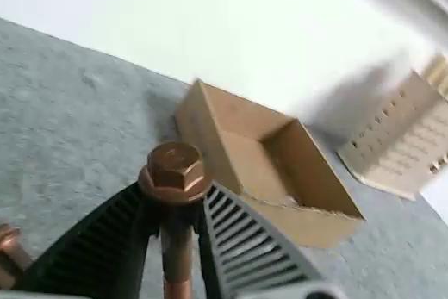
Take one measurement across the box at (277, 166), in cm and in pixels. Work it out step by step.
Real size ~ 21.9 cm
Opposite edges: (186, 95), (355, 227)
Size in pixels = sqrt((355 - 186)**2 + (227 - 95)**2) = 214 px
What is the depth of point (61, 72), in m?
0.399
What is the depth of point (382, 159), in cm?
58.4
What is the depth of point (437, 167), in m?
0.618
